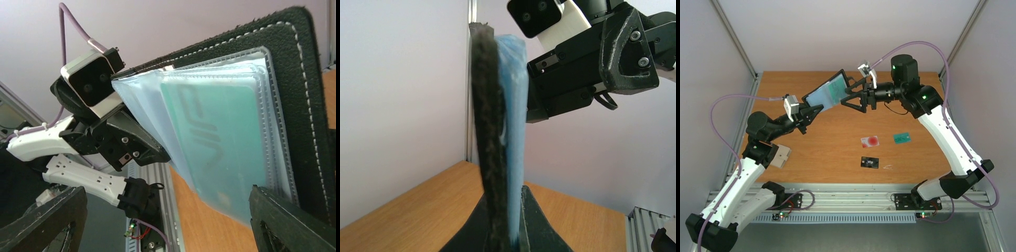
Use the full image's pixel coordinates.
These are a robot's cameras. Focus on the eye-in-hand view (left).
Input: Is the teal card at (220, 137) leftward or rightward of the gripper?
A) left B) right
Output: B)
